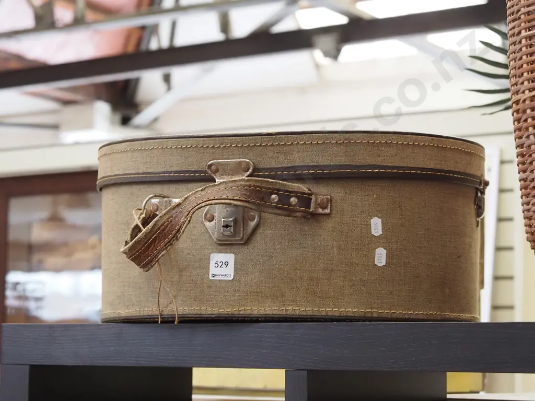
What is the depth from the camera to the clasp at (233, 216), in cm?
144.4
